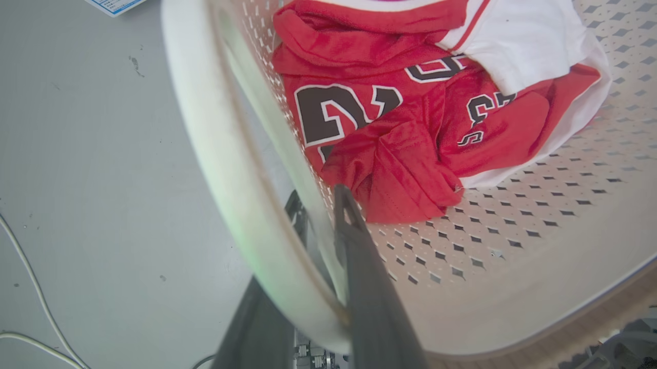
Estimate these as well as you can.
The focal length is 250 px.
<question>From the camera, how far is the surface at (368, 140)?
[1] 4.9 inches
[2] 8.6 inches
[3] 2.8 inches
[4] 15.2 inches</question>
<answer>2</answer>
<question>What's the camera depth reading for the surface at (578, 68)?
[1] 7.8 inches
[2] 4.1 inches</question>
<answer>1</answer>
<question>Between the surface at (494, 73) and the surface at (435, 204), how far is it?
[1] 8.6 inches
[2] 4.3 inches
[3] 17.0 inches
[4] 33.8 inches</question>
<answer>2</answer>
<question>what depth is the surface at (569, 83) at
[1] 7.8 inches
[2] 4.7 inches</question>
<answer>1</answer>
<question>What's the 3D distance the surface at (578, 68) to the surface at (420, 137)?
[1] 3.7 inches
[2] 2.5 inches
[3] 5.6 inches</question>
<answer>3</answer>
